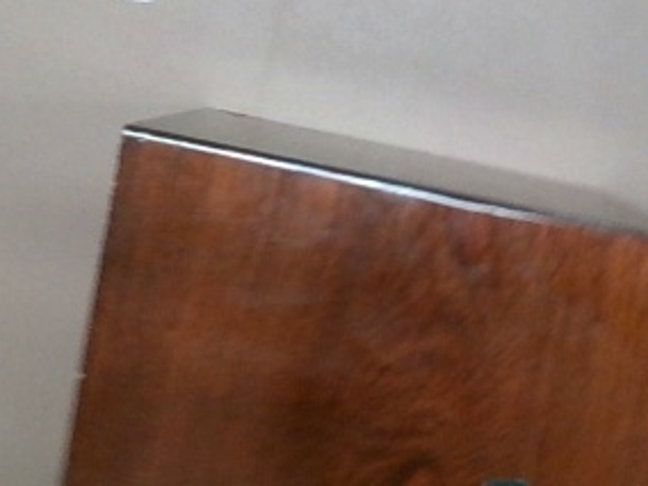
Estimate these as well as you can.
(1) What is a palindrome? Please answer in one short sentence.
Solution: A palindrome is a word or phrase that reads the same forwards and backwards.
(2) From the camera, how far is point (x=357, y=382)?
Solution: 0.389 metres.
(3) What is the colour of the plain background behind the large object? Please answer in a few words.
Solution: Light grey
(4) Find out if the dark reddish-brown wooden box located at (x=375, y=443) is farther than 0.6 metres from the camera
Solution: No.
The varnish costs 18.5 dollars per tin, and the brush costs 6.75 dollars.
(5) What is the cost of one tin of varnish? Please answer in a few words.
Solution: 18.5 dollars
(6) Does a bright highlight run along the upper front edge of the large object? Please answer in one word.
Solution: Yes
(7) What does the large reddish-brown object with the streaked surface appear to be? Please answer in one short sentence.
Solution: It appears to be a box-like piece of polished wood.
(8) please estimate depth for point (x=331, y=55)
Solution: 0.569 metres.
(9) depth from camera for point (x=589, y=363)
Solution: 0.384 metres.
